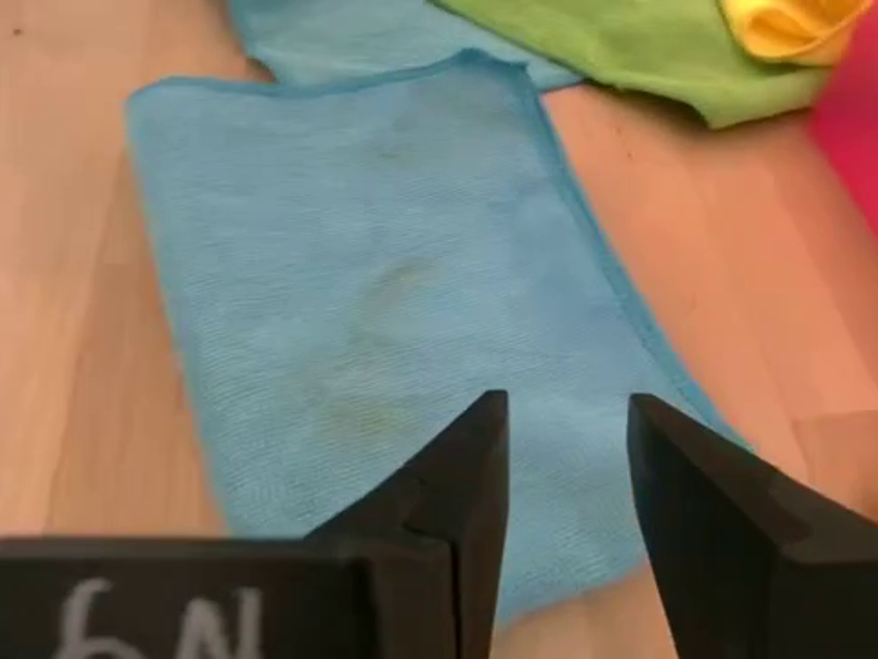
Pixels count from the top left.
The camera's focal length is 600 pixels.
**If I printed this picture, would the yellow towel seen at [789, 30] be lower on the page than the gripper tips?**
no

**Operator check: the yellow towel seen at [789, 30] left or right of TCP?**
right

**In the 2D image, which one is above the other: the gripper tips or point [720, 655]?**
the gripper tips

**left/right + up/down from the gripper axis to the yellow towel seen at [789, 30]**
0.135 m to the right, 0.095 m up

